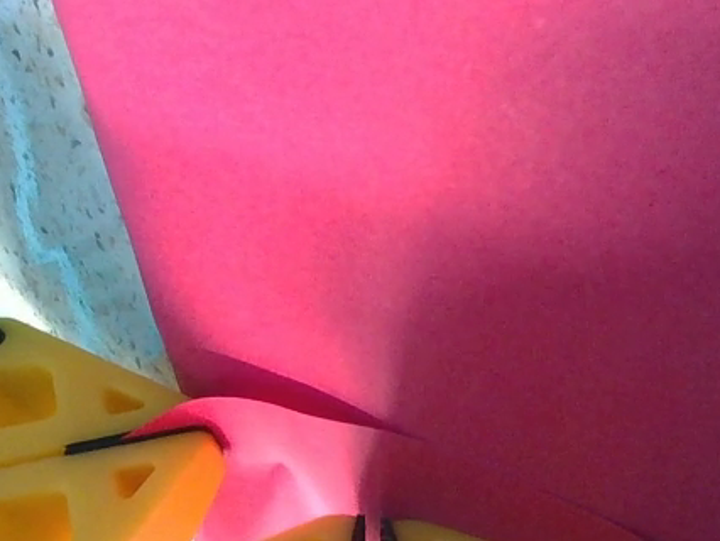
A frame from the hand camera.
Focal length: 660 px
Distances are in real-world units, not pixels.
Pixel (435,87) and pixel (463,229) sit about 0.014 m from each other.
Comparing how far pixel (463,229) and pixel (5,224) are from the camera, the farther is pixel (5,224).
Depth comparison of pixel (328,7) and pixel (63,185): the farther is pixel (63,185).
